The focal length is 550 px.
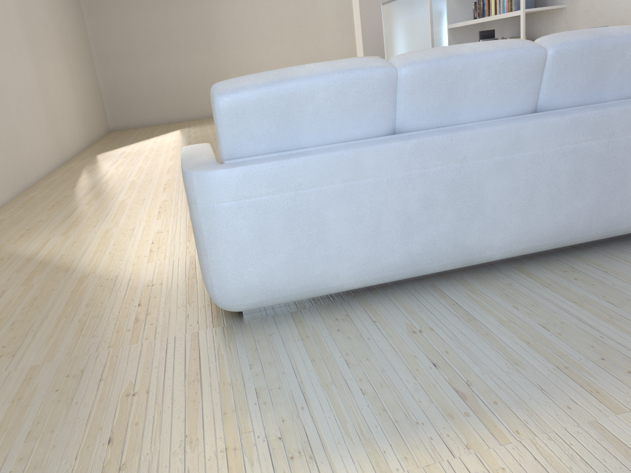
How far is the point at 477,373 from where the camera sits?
1496 mm

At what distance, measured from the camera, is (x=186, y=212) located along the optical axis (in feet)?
12.2

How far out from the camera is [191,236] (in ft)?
10.2

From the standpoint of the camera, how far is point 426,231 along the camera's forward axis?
1976 mm

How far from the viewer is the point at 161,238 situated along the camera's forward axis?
3.16 metres

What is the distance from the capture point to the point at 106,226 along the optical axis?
11.8 feet

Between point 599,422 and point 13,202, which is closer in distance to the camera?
point 599,422

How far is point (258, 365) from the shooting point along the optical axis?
1675 mm

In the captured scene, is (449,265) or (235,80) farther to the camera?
(449,265)

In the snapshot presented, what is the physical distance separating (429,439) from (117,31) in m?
11.5

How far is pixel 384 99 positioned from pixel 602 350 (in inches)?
41.3

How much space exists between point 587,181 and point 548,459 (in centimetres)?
125

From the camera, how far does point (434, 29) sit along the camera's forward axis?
21.6 ft

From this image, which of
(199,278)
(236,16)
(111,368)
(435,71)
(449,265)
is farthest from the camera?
(236,16)

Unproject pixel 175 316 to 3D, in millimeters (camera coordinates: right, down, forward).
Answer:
(-537, 308, 2094)

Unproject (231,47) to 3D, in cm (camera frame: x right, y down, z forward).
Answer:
(-176, -395, 1144)

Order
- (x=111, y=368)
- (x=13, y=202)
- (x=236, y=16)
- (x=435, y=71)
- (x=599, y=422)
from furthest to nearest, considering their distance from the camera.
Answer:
(x=236, y=16) → (x=13, y=202) → (x=435, y=71) → (x=111, y=368) → (x=599, y=422)

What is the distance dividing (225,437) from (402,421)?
1.45ft

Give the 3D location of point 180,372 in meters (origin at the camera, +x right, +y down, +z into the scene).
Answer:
(-0.42, 0.42, 1.69)

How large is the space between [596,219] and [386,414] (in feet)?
4.24

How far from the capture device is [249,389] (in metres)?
1.56

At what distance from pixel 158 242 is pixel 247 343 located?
1473mm

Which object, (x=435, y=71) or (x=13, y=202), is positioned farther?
(x=13, y=202)
